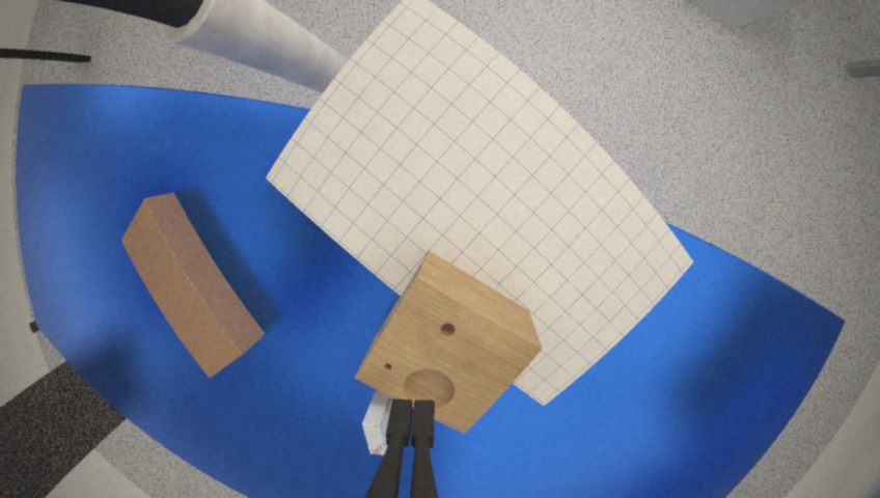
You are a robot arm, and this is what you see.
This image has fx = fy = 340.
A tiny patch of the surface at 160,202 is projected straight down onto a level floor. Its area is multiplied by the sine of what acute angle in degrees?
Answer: 0 degrees
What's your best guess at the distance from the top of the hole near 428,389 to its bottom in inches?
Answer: 0.3 inches
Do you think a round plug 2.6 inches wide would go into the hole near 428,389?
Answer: no
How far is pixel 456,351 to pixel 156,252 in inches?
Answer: 12.1 inches
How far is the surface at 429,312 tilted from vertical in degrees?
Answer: 90 degrees
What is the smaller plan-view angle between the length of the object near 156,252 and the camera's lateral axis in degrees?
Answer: 56 degrees
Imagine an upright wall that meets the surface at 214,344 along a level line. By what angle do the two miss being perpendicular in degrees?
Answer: 0 degrees
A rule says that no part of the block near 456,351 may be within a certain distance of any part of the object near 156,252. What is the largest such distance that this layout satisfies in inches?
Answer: 4.9 inches
